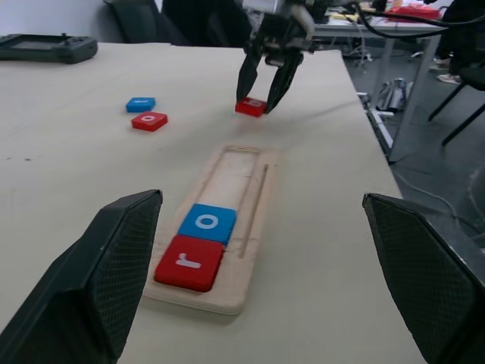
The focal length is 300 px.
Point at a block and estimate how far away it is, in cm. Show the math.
Pixel: (189, 263)
Endpoints: (163, 257), (217, 269)
Size in the image = √((217 − 163)² + (269 − 257)²) = 55 px
Actual size ≈ 3.3 cm
Distance = focal length × actual size / size in the image = 300 × 3.3 / 55 = 18.0 cm
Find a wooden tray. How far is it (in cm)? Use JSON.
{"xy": [236, 178], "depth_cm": 25.7}
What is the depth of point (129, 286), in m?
0.075
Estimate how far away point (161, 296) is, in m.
0.164
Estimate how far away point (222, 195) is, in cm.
23.7
